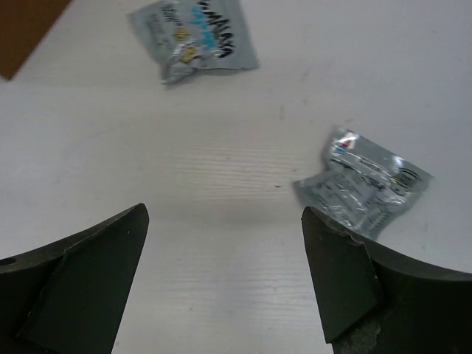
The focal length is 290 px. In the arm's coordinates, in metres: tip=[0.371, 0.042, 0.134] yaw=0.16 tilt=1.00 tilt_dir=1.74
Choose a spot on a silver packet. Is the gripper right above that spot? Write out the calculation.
Silver packet: at (190, 36)
Where the gripper would land: (231, 214)
Offset right in the picture: about -0.038 m
Offset up in the picture: about 0.157 m
Picture right, in the arm's axes = (cos(yaw), sin(yaw)) = (cos(0.16), sin(0.16)) = (0.987, 0.159)
Picture up, in the arm's axes = (-sin(yaw), cos(yaw)) = (-0.159, 0.987)
Move = offset right * picture right + offset up * picture up = -0.038 * (0.987, 0.159) + 0.157 * (-0.159, 0.987) = (-0.062, 0.149) m
Target = tip + move = (0.371, 0.042) + (-0.062, 0.149) = (0.309, 0.191) m
Length of the move = sqrt((-0.062)^2 + 0.149^2) = 0.161 m
Lined up (within 0.02 m)? 0.161 >= 0.02, so no
